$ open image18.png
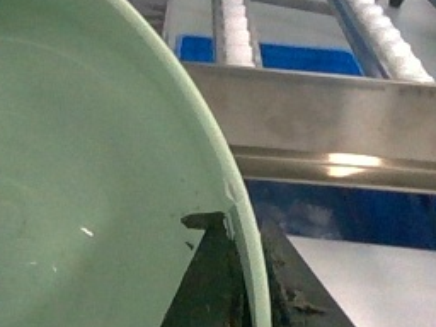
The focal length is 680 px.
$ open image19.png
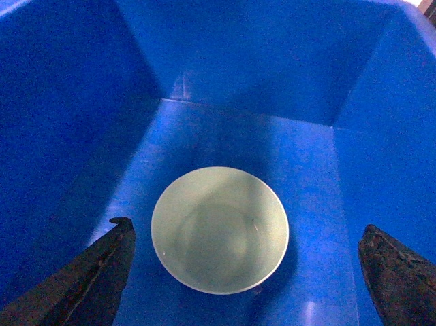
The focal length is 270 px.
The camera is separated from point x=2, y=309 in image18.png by one hundred thirty-one millimetres.
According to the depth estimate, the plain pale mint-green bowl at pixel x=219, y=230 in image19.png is two hundred seventy-nine millimetres from the camera.
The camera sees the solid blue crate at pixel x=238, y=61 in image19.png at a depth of three hundred fifty millimetres.
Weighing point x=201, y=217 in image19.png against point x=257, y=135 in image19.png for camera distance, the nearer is point x=201, y=217 in image19.png.
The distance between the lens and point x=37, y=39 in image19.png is two hundred thirty-one millimetres.
